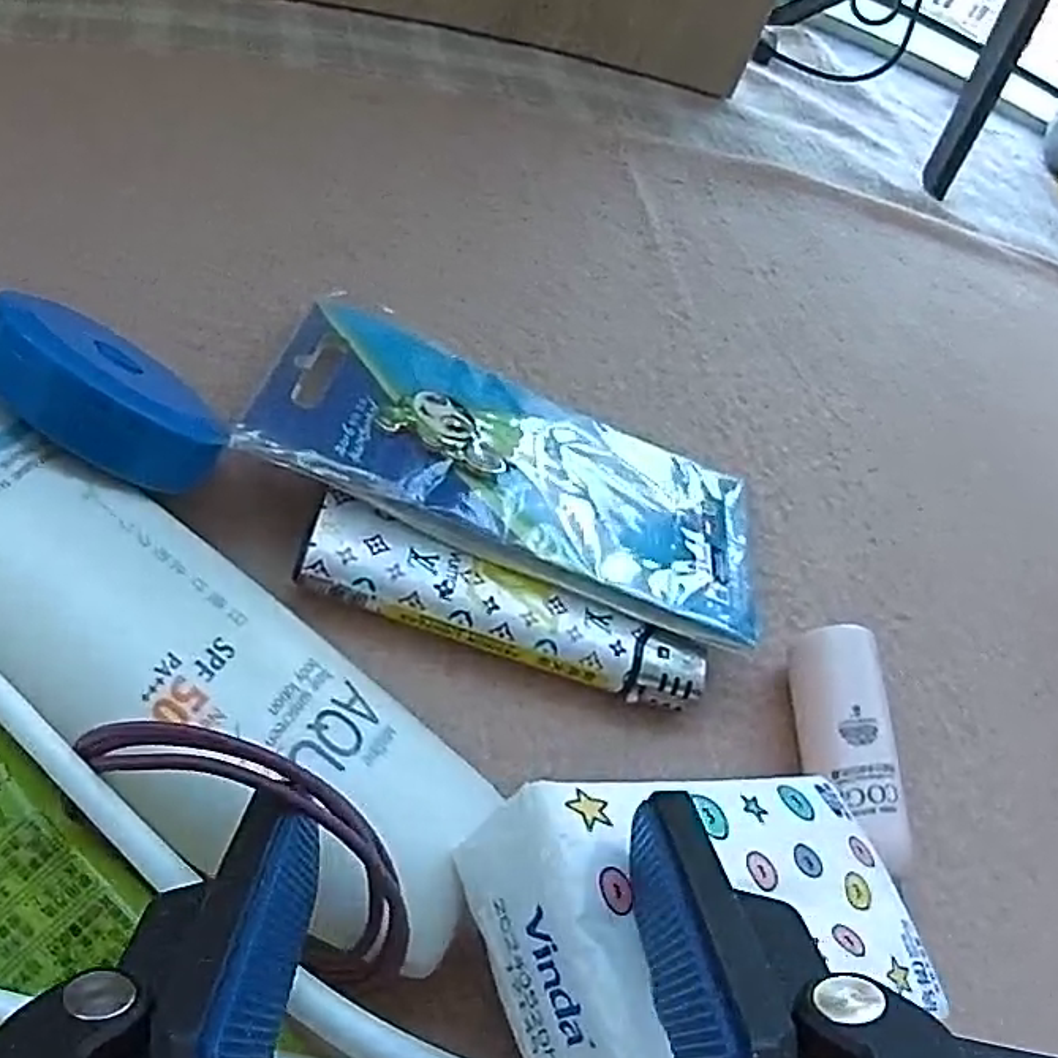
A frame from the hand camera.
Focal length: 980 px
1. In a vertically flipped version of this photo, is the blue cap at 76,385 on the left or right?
left
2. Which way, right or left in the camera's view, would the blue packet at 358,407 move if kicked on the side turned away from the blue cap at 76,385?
left
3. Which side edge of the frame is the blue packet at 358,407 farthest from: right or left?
right
